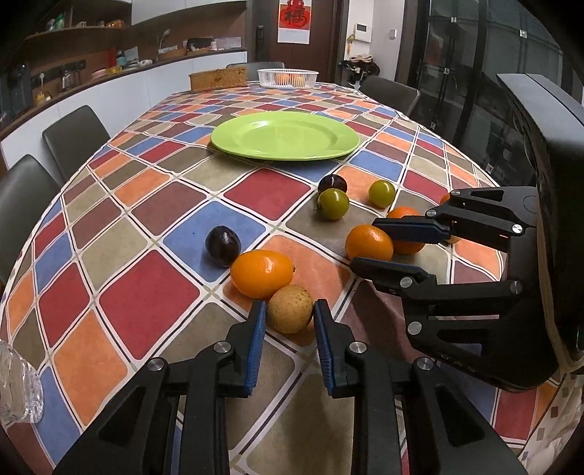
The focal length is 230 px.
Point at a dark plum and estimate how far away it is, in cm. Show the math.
Pixel: (222, 244)
Edges: (210, 257), (235, 233)
Apparent span = sqrt((235 - 210)^2 + (257 - 233)^2) = 35 px
Physical span: about 2.4 cm
Distance from the camera = focal length * physical span / apparent span = 230 * 2.4 / 35 = 15.8 cm
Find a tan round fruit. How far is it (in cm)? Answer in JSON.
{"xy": [289, 309], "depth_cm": 11.6}
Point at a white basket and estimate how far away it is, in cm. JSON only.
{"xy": [288, 77], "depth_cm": 68.1}
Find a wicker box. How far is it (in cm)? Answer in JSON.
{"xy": [216, 78], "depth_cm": 72.4}
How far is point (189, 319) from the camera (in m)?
0.129
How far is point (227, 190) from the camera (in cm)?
22.2
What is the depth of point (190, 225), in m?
0.186
